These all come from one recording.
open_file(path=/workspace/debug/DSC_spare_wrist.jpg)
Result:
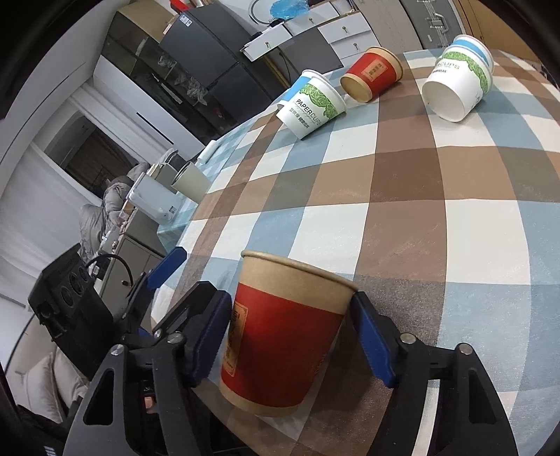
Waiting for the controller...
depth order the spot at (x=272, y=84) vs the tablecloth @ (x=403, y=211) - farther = the spot at (x=272, y=84)
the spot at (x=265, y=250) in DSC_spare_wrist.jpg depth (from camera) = 21.5 centimeters
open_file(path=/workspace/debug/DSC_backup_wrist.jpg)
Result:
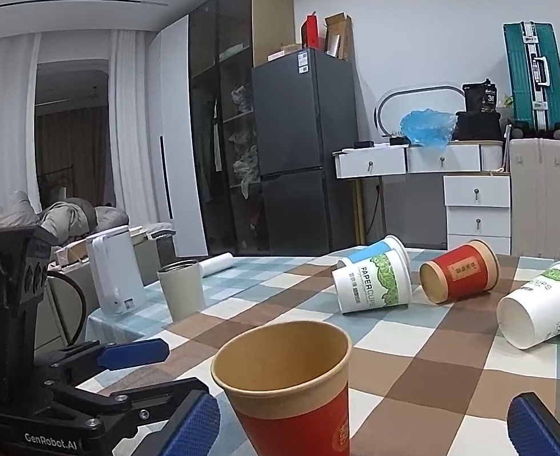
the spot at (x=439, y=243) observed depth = 207.2 centimeters
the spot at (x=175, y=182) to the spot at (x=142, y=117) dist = 86.4 centimeters
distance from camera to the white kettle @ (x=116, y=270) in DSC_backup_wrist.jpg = 86.2 centimeters
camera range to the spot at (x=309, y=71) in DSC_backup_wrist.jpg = 201.2 centimeters
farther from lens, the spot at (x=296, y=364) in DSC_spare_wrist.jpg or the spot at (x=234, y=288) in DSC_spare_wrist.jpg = the spot at (x=234, y=288) in DSC_spare_wrist.jpg
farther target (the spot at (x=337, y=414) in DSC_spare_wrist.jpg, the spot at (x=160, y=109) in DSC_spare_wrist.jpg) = the spot at (x=160, y=109) in DSC_spare_wrist.jpg
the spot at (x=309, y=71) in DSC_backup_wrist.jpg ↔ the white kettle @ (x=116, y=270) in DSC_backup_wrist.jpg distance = 166.4 centimeters
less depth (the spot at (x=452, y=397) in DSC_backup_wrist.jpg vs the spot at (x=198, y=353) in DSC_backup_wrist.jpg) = the spot at (x=452, y=397) in DSC_backup_wrist.jpg
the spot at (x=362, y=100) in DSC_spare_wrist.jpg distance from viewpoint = 25.4 centimeters
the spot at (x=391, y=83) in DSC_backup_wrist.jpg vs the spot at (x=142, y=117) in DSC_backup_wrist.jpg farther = the spot at (x=142, y=117) in DSC_backup_wrist.jpg
